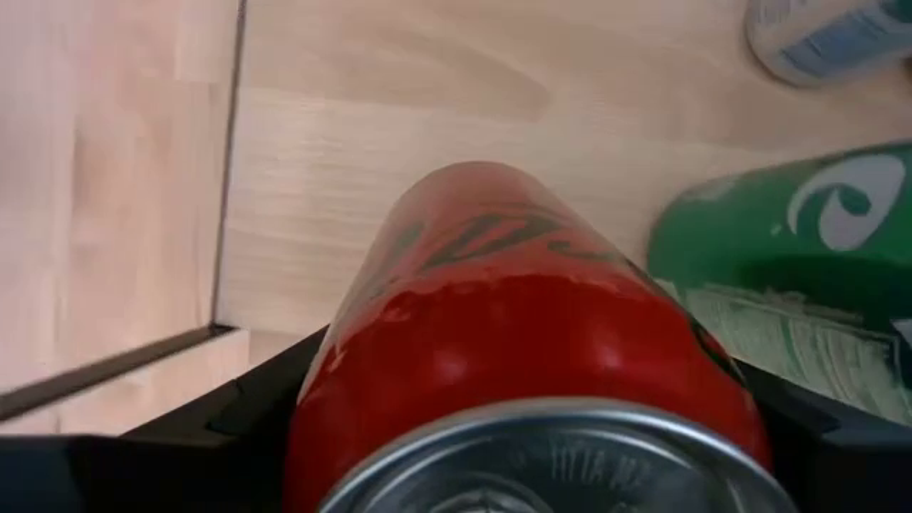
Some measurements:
How far apart are the fingertips and the red Coca-Cola can, in centimeters?
=> 5.5
